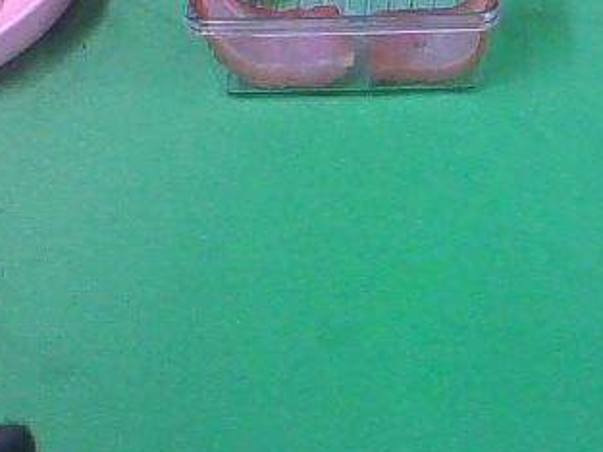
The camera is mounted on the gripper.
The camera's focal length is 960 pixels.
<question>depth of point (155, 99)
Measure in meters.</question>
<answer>Roughly 0.450 m from the viewpoint.</answer>
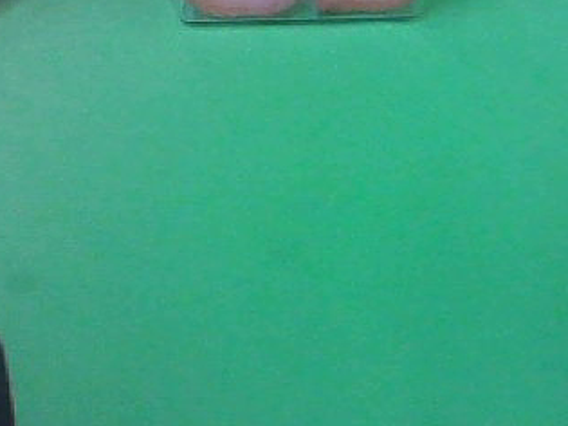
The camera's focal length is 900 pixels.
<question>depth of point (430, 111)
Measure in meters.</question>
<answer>Roughly 0.398 m from the viewpoint.</answer>
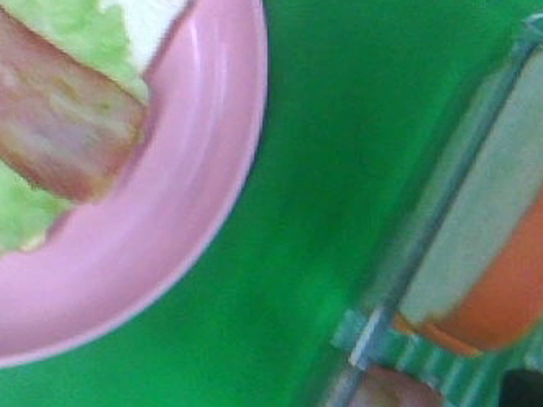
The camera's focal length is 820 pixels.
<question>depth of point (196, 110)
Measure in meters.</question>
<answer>Roughly 0.305 m from the viewpoint.</answer>
